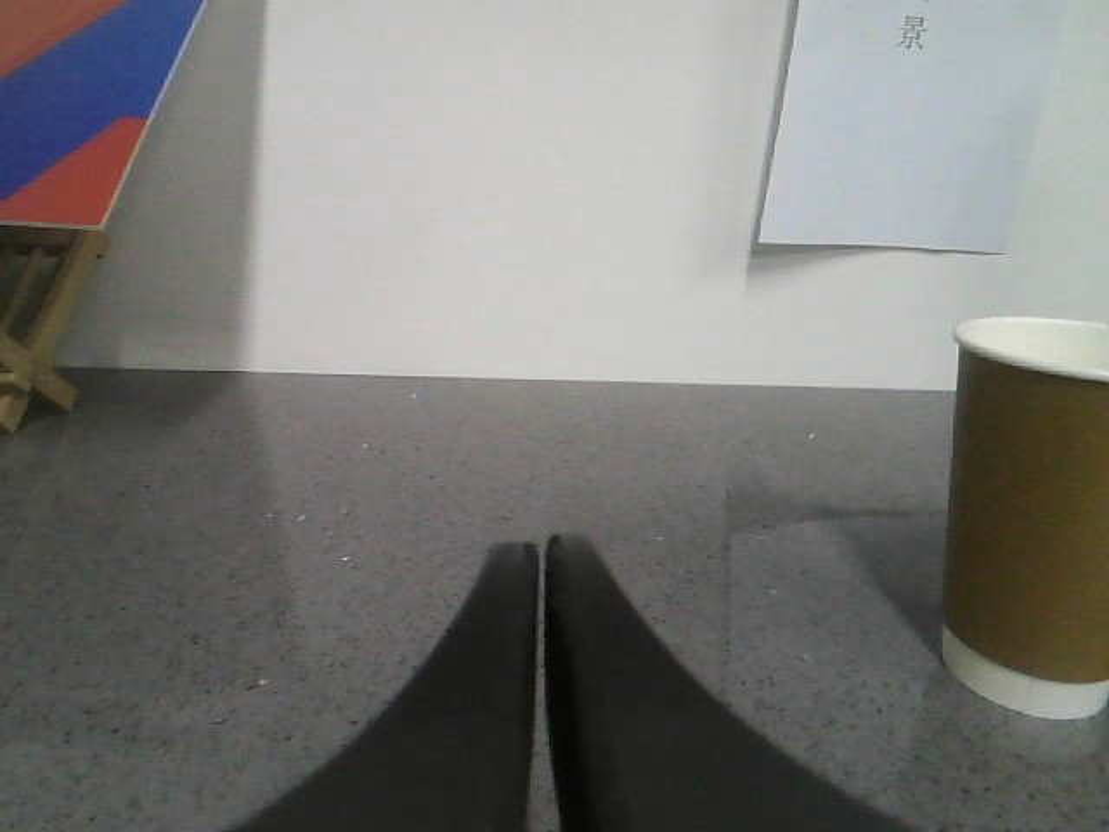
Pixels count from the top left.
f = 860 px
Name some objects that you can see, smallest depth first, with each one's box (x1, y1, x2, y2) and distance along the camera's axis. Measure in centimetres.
brown paper cup: [943, 317, 1109, 719]; 30.1 cm
red and blue canvas: [0, 0, 204, 229]; 46.8 cm
white paper sheet: [759, 0, 1066, 253]; 63.8 cm

